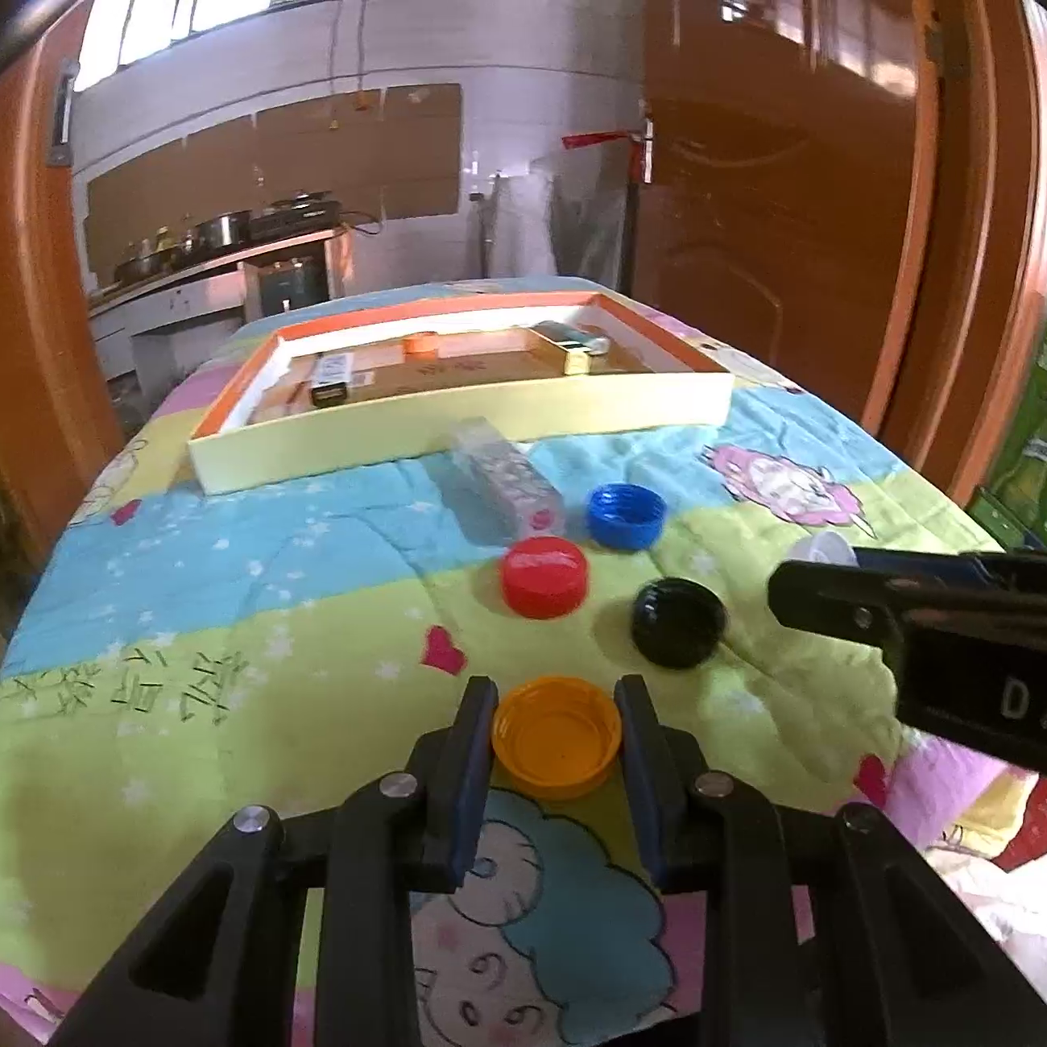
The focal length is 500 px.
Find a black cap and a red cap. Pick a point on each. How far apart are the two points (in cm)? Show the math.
Black cap: at (677, 622), depth ≈ 14.6 cm
Red cap: at (546, 577), depth ≈ 15.9 cm
Gap across the image ≈ 4.2 cm
Depth gap = 15.9 - 14.6 = 1.3 cm
Total distance = √(gap across the image² + depth gap²) = √(4.2² + 1.3²) = 4.4 cm
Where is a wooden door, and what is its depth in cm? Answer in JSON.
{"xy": [790, 202], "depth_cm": 54.5}
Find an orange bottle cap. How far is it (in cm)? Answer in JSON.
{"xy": [556, 746], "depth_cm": 10.7}
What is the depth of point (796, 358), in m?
0.65
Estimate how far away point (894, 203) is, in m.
0.37
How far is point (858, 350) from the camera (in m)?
0.53
